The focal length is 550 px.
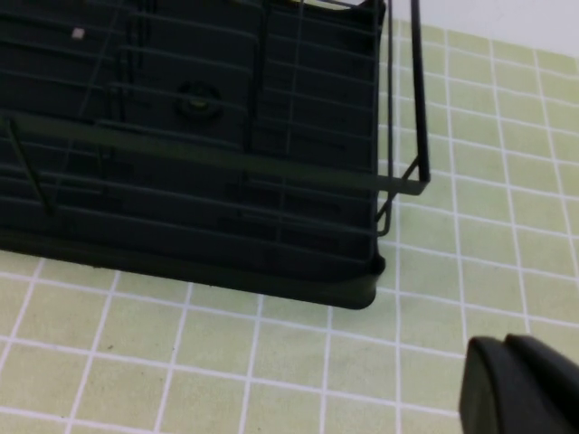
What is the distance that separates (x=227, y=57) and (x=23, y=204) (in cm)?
21.2

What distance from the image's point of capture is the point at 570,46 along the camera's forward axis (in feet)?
1.87

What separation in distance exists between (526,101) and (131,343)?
424 mm

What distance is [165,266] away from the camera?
36.9cm

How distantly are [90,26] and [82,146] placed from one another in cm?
12.8

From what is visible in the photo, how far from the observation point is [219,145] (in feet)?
1.41

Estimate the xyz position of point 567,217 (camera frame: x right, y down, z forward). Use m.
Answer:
(0.236, -0.010, 0.468)

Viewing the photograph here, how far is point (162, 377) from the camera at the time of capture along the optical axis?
33.9 cm

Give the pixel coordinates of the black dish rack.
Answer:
[182, 136]

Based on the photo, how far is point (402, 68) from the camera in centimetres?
52.3

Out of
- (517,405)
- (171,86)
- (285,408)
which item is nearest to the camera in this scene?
(517,405)

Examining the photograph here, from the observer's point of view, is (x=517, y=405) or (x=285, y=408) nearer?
(x=517, y=405)

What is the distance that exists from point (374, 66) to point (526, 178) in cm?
16.5

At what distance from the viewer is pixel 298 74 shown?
1.587 feet

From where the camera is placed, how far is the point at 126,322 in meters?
0.35

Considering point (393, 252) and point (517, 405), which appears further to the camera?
point (393, 252)

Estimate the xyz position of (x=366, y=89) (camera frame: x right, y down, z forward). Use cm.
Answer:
(7.0, -12.4, 48.8)

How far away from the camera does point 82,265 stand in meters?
0.36
